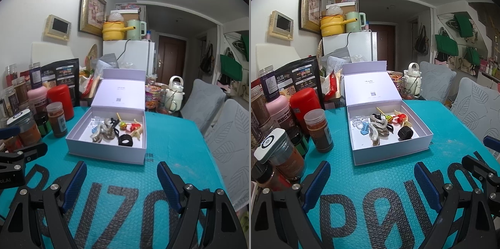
please estimate depth for the desk seen at [391, 182]
A. 3.3 in
B. 5.6 in
C. 9.7 in
-> C
The open box seen at [391, 151] — depth?
A. 11.4 in
B. 22.0 in
C. 82.7 in
D. 42.7 in
-> A
Is point [362, 91] more remote from the camera than point [330, 146]?
A. Yes
B. No
-> A
